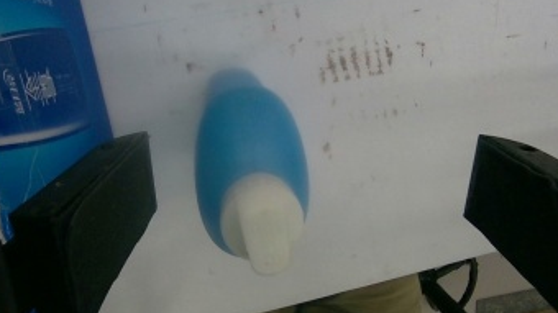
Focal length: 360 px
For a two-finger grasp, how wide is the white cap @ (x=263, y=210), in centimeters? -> 3.2 cm
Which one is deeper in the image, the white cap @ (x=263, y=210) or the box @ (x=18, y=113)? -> The box
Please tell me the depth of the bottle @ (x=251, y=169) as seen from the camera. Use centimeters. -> 15.0 cm
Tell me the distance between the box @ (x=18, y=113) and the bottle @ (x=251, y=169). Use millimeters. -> 115 mm
